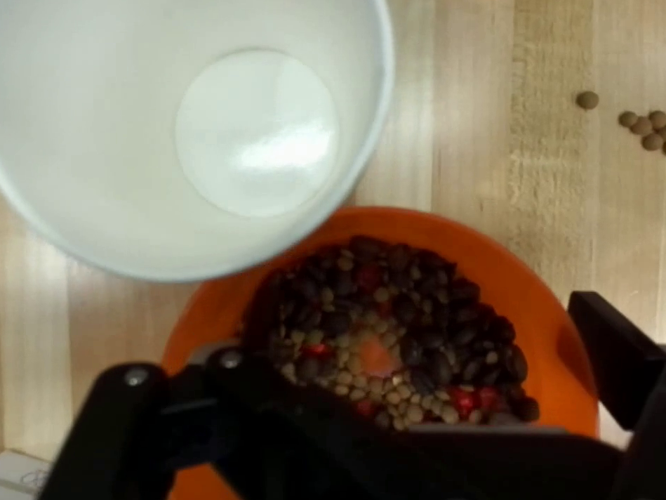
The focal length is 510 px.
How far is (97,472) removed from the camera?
0.080 metres

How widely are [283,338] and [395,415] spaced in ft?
0.155

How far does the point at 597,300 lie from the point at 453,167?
63 mm

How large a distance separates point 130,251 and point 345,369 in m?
0.094

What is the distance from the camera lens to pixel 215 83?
170 millimetres

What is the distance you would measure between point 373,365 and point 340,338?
0.050ft

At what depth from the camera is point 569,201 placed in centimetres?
17.8

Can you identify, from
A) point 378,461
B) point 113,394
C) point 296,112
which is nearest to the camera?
point 378,461

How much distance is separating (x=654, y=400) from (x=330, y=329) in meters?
0.101

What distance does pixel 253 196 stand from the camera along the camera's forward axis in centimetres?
17.7

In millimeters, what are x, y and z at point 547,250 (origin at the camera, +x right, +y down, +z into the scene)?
(75, 0, 180)

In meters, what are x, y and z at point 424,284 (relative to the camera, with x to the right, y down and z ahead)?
(0.031, 0.012, 0.176)

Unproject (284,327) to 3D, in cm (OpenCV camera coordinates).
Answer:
(-1.7, 2.7, 17.6)

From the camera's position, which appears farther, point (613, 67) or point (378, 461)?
point (613, 67)

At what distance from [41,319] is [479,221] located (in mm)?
164

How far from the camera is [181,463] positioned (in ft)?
0.369

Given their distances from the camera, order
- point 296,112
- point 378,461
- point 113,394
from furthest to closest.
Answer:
point 296,112
point 113,394
point 378,461

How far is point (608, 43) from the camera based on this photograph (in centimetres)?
17.4

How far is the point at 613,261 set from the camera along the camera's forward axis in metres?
0.180

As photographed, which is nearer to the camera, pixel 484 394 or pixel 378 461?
pixel 378 461

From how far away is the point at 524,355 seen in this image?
17.1 centimetres

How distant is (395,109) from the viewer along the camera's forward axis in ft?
0.585

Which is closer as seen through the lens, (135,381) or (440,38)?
(135,381)
